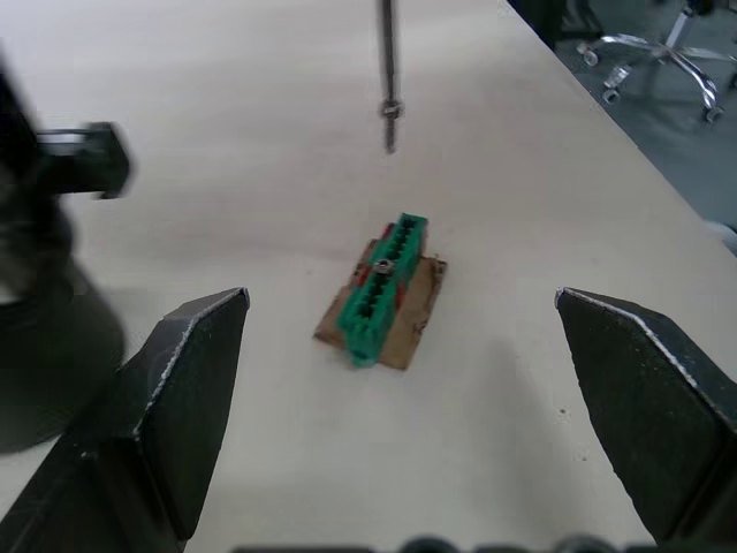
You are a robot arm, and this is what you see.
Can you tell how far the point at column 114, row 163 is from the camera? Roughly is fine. 0.08 metres
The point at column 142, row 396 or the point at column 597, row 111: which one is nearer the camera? the point at column 142, row 396
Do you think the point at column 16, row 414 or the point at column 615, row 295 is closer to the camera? the point at column 16, row 414
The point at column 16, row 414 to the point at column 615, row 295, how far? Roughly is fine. 0.15 metres
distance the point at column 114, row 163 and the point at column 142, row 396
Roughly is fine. 0.05 metres
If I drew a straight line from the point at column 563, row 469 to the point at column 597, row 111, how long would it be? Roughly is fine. 0.16 metres
